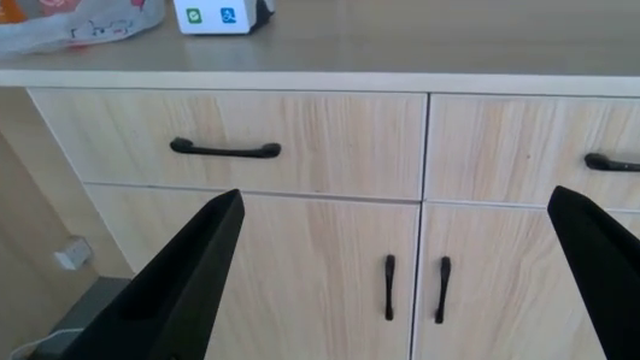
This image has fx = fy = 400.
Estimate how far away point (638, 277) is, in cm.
8.5
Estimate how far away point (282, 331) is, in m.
0.695
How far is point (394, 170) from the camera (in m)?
0.459
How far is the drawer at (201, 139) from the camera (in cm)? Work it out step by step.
Actual span: about 43.2 cm
Opposite edges: (54, 134), (421, 147)
Span in pixels = sqrt((421 - 54)^2 + (147 - 134)^2) = 367 px
Depth = focal length * actual span / span in pixels = 400 * 43.2 / 367 = 47.1 cm
